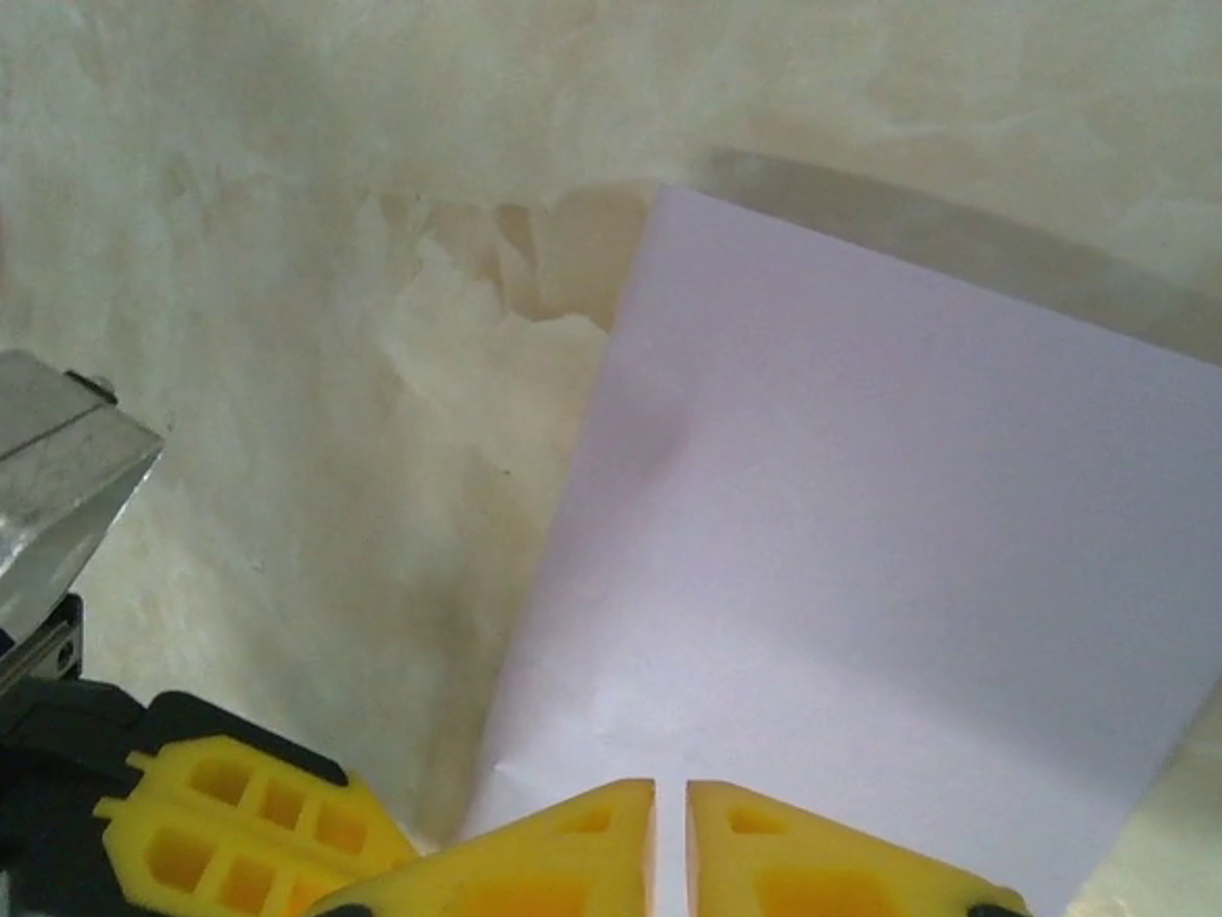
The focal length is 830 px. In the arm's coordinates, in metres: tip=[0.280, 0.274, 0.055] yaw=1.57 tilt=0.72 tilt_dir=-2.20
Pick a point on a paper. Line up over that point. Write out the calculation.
Paper: pixel (915, 548)
Going straight down, the gripper lands at: (833, 721)
Offset right in the image ≈ 0.013 m
Offset up in the image ≈ 0.028 m
Image right, in the arm's axes = (cos(yaw), sin(yaw)) = (cos(1.57), sin(1.57)) = (0.001, 1.000)
Image up, in the arm's axes = (-sin(yaw), cos(yaw)) = (-1.000, 0.001)
Move = offset right * image right + offset up * image up = 0.013 * (0.001, 1.000) + 0.028 * (-1.000, 0.001) = (-0.028, 0.013) m
New position = tip + move = (0.280, 0.274) + (-0.028, 0.013) = (0.252, 0.287) m
Length of the move = sqrt((-0.028)^2 + 0.013^2) = 0.031 m
Already lined up (within 0.02 m)? 0.031 >= 0.02, so no
